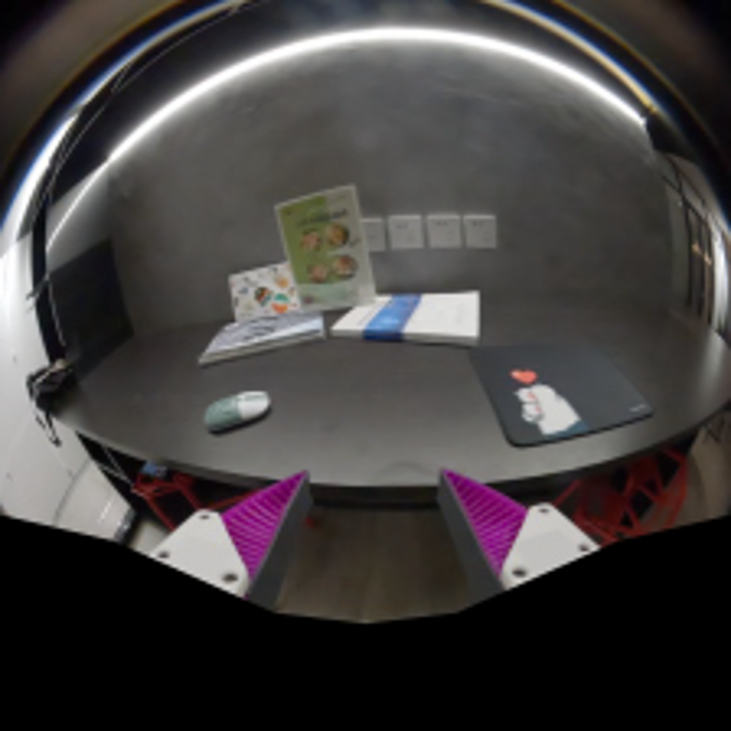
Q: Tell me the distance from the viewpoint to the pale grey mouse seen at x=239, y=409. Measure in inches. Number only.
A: 15.0
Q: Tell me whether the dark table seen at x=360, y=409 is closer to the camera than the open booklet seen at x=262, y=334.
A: Yes
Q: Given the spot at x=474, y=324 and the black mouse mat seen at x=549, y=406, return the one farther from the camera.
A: spot at x=474, y=324
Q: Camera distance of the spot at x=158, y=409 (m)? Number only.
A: 0.437
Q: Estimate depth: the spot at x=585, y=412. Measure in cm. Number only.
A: 30.2
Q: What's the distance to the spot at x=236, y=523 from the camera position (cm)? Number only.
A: 9.5
